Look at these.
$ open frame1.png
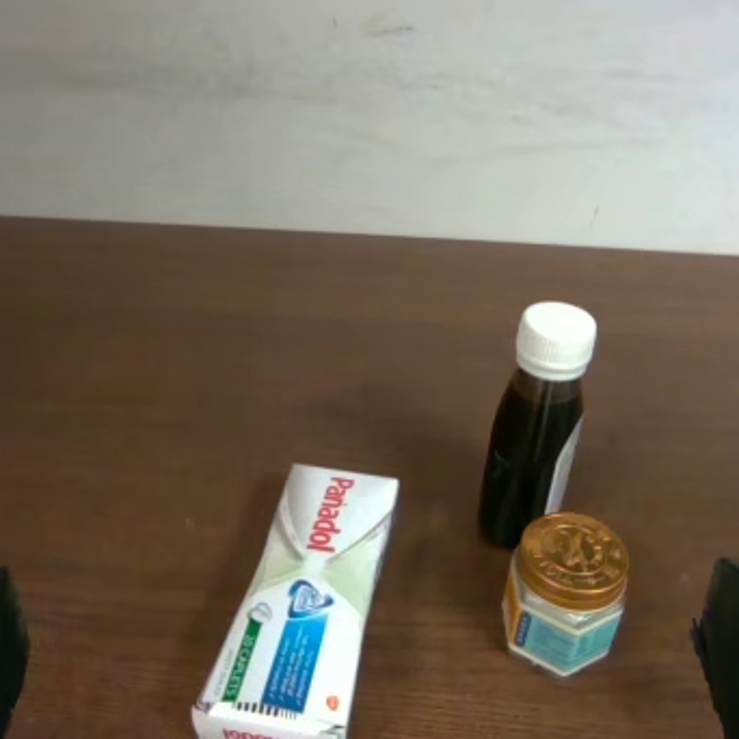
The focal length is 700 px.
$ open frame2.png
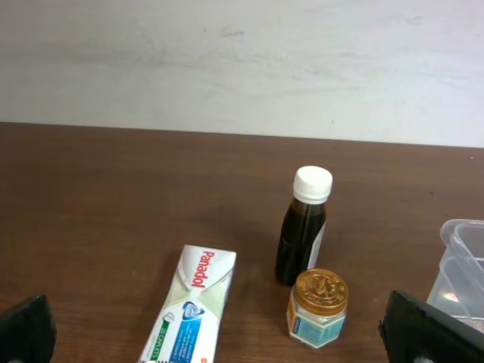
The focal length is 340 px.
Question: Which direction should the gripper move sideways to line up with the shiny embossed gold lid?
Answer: right

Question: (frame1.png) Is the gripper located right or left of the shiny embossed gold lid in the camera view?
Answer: left

